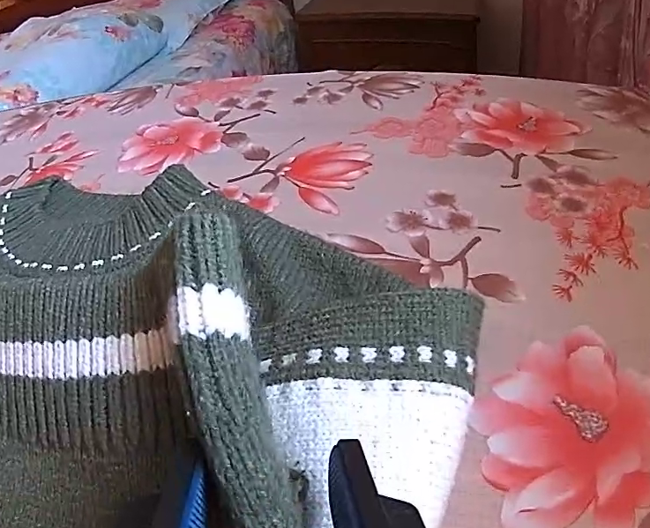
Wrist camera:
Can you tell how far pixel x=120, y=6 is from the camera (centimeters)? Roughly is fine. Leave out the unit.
121

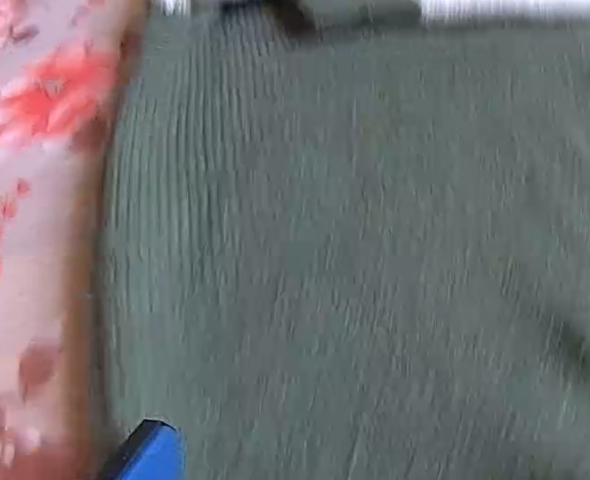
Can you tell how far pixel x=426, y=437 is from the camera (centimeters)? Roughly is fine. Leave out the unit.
12

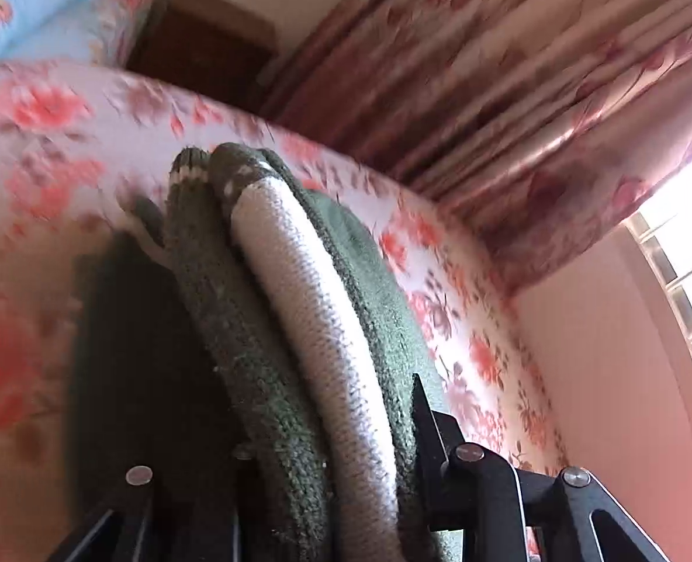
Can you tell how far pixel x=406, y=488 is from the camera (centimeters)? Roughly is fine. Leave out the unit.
8

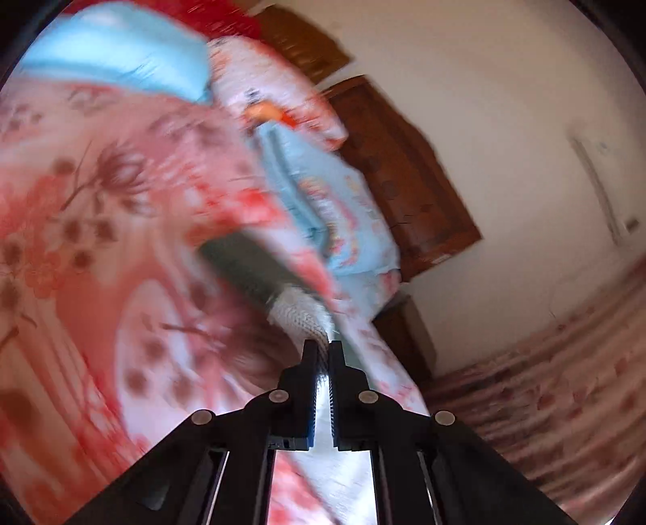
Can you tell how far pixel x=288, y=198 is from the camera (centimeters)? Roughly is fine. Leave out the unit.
58

